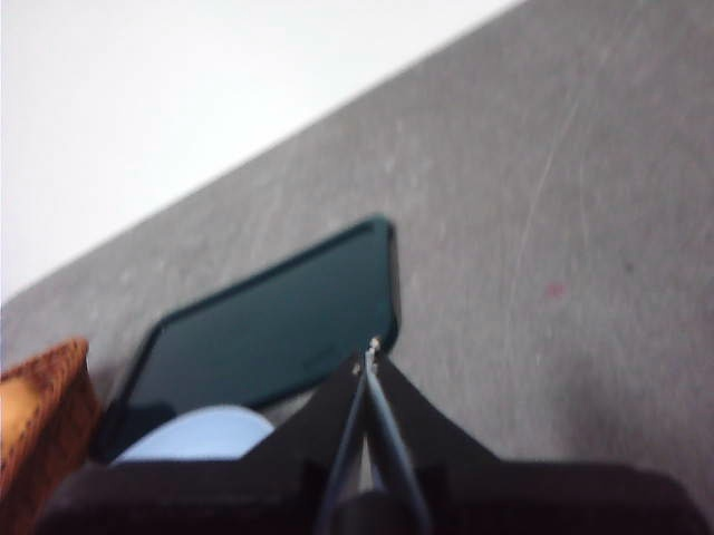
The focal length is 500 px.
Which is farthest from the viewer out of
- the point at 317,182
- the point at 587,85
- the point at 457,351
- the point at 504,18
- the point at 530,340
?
the point at 504,18

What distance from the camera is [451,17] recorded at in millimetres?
674

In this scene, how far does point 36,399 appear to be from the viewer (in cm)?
39.3

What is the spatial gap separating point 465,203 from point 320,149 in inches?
12.21

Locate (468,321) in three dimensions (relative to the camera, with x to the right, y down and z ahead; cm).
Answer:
(5.9, 3.2, 29.3)

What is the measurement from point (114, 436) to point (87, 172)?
57.6cm

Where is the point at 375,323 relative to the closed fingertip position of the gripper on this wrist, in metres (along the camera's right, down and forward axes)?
(0.005, 0.008, 0.200)

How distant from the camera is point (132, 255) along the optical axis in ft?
2.431

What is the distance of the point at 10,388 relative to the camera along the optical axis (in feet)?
1.298

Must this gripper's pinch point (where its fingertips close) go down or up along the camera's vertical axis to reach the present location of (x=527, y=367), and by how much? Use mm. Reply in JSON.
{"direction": "down", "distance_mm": 20}

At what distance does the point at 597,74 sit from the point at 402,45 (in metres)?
0.348

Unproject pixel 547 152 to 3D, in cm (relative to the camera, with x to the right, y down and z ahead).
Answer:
(13.4, -8.4, 37.2)

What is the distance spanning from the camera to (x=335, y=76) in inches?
28.46

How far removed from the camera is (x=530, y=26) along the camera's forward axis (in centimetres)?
56.6

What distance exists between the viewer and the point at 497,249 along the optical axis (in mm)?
325

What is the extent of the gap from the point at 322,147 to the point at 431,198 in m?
0.275

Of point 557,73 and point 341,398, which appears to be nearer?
point 341,398

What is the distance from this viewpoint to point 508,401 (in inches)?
9.48

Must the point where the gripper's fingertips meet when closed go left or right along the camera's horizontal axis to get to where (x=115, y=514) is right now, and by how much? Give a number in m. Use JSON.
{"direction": "left", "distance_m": 0.027}

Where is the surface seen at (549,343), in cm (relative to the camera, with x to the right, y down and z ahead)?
(9.2, 3.9, 25.2)

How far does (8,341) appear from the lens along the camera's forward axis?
2.501 ft

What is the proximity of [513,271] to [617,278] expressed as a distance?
59 mm

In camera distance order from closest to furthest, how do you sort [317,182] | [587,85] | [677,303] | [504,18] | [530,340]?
[677,303], [530,340], [587,85], [317,182], [504,18]

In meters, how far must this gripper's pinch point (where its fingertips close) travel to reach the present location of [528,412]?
0.136

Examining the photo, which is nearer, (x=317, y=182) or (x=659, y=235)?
(x=659, y=235)

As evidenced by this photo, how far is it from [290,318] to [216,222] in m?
0.316

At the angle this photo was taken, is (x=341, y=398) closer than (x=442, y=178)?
Yes
